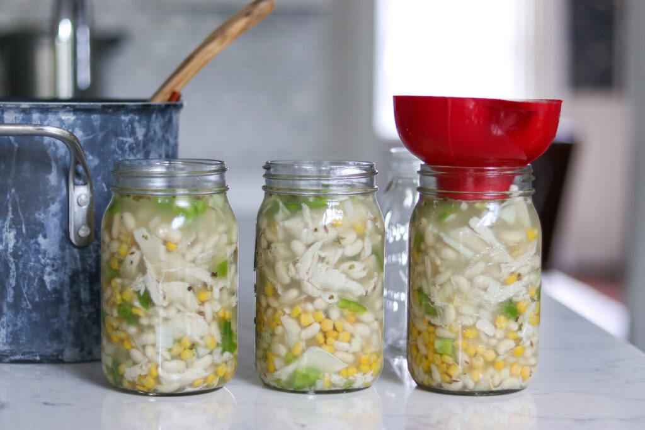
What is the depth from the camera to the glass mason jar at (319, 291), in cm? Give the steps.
Edges: (318, 160), (318, 393)
Physical size parallel to the image plane ≈ 16.5 cm
Size in the image = 393 − 160 = 233 px
Focal length ≈ 1600 px
Distance = focal length × physical size ÷ size in the image = 1600 × 16.5 ÷ 233 = 113.3 cm
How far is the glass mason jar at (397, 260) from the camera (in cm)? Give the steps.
Edges: (402, 147), (385, 345)
Physical size parallel to the image plane ≈ 16.3 cm
Size in the image = √((402 − 385)² + (345 − 147)²) = 199 px
Distance = focal length × physical size ÷ size in the image = 1600 × 16.3 ÷ 199 = 131.1 cm
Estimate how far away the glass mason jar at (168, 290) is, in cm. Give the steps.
Edges: (168, 158), (168, 394)
Physical size parallel to the image plane ≈ 16.6 cm
Size in the image = 394 − 158 = 236 px
Distance = focal length × physical size ÷ size in the image = 1600 × 16.6 ÷ 236 = 112.5 cm
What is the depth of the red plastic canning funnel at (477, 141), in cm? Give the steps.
Edges: (395, 122), (558, 126)
Physical size parallel to the image plane ≈ 11.6 cm
Size in the image = √((558 − 395)² + (126 − 122)²) = 163 px
Distance = focal length × physical size ÷ size in the image = 1600 × 11.6 ÷ 163 = 113.9 cm
